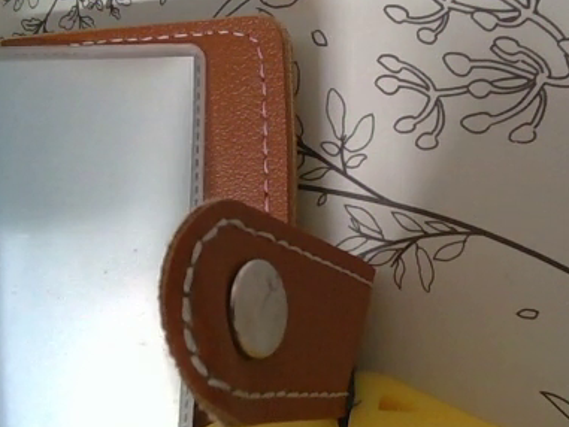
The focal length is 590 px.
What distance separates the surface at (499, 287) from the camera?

around 85 millimeters

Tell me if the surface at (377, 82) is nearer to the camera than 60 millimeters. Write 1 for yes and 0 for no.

0

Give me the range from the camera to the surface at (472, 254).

around 86 millimeters

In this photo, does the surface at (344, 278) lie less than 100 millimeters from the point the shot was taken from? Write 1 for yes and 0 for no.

1

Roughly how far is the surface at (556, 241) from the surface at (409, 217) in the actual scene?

around 22 millimeters

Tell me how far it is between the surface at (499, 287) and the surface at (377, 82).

around 36 millimeters

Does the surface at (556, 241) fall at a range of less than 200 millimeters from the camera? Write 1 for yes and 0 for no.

1

